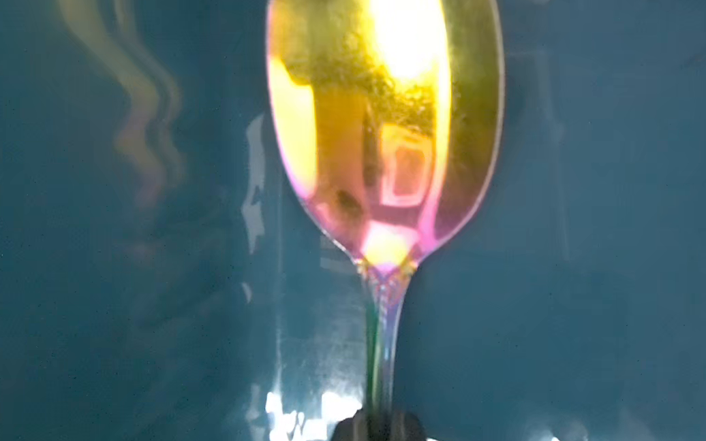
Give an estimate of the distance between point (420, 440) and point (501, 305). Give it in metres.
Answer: 0.028 m
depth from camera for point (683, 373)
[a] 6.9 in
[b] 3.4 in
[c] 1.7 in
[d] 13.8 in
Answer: b
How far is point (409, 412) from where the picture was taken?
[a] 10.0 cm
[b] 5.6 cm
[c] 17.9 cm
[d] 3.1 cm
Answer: a
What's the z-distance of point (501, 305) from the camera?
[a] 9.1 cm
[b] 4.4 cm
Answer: a
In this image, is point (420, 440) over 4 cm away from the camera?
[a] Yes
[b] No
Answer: a
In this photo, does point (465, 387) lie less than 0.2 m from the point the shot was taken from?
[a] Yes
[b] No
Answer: a
